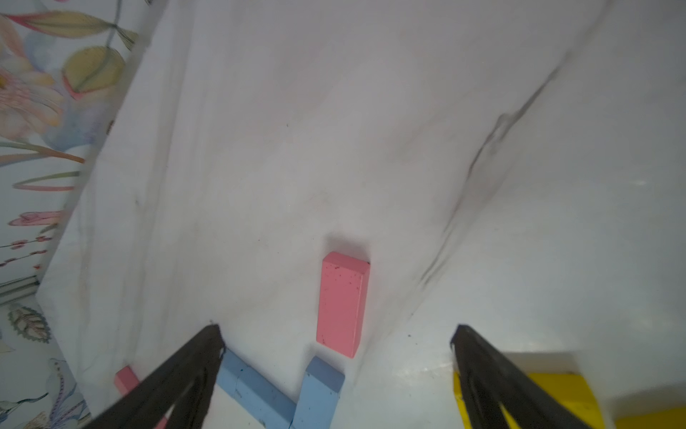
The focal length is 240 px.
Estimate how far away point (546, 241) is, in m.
0.117
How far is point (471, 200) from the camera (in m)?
0.128
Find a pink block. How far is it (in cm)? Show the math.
Location: (344, 270)
Edges: (334, 349), (347, 256)
Size in pixels = √((347 − 334)² + (349 − 256)²) = 94 px
True size ≈ 6.2 cm
Depth = focal length × true size ÷ size in pixels = 240 × 6.2 ÷ 94 = 15.8 cm
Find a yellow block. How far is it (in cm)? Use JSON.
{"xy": [565, 386], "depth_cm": 11.8}
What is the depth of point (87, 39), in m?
0.235
